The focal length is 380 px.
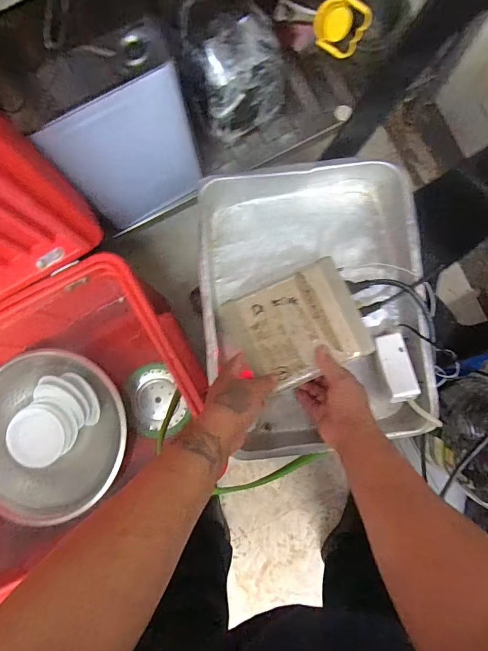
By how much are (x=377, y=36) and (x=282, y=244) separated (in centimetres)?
57.7

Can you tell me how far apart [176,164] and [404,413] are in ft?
2.137

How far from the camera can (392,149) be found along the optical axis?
3.457 feet

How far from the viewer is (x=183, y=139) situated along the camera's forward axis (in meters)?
0.758

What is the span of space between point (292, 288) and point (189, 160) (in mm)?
435

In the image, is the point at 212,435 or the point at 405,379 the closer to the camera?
the point at 212,435

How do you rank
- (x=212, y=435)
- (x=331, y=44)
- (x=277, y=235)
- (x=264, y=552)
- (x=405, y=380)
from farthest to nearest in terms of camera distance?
1. (x=264, y=552)
2. (x=331, y=44)
3. (x=277, y=235)
4. (x=405, y=380)
5. (x=212, y=435)

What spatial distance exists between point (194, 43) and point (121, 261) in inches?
17.00

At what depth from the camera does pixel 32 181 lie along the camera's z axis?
0.473 metres

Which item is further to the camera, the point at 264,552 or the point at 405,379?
the point at 264,552

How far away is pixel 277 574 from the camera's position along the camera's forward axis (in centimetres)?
96.8

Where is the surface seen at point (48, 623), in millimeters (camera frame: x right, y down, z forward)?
(-120, 184, 224)

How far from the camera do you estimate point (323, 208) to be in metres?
0.622

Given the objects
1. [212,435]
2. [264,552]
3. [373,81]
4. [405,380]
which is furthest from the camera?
[264,552]

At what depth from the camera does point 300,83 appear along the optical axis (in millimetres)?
885

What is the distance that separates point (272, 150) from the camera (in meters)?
0.921

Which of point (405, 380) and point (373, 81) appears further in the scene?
point (373, 81)

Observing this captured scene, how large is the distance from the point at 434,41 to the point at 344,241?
1.846 feet

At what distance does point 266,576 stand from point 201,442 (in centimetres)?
81.4

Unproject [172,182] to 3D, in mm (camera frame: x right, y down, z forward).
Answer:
(-155, -309, 838)

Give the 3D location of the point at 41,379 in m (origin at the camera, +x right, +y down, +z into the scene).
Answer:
(-0.472, 0.128, 0.884)

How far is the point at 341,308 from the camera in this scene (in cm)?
52.4

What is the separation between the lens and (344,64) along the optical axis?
0.875m
